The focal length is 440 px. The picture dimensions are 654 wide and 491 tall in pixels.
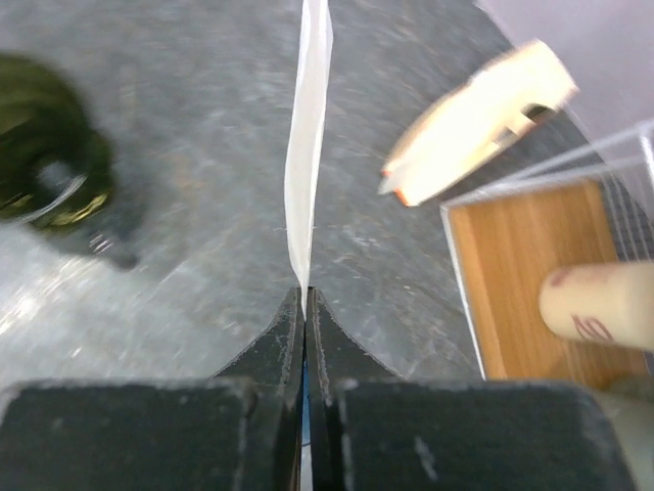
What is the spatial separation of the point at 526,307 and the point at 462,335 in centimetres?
7.6

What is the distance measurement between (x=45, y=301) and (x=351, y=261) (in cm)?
29.4

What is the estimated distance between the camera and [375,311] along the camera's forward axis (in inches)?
18.05

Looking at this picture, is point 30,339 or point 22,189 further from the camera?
point 30,339

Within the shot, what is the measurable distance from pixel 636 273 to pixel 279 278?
0.32m

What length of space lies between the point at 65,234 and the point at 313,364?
0.980 ft

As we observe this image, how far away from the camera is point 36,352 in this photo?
389 millimetres

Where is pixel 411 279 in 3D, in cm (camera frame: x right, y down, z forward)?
(8.9, 3.6, 47.0)

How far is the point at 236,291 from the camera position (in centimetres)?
43.2

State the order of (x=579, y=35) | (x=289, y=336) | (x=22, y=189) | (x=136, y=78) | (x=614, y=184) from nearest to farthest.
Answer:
(x=289, y=336)
(x=22, y=189)
(x=136, y=78)
(x=579, y=35)
(x=614, y=184)

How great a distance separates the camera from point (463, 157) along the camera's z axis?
1.347ft

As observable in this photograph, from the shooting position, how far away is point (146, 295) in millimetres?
414

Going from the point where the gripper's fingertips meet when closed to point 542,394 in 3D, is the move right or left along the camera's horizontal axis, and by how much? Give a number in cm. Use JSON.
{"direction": "right", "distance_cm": 2.4}

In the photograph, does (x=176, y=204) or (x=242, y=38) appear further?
(x=242, y=38)

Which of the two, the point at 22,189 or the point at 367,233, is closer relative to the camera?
the point at 22,189

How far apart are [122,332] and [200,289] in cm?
8.2

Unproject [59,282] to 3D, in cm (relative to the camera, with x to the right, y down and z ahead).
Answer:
(-24.9, 3.5, 40.0)

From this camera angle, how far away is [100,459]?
30 millimetres

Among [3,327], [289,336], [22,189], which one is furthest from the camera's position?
[3,327]

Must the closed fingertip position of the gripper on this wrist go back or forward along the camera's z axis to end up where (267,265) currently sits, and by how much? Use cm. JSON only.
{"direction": "forward", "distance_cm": 29.2}

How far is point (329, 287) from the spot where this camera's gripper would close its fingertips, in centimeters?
30.3

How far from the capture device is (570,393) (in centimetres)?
3.4

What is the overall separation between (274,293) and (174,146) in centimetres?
17.7

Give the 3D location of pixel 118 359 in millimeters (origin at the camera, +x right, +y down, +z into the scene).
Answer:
(-195, 106, 403)

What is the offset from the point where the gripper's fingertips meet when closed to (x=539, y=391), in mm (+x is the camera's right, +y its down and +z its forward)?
(24, -7, -115)

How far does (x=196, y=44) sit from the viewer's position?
0.45 metres

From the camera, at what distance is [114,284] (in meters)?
0.41
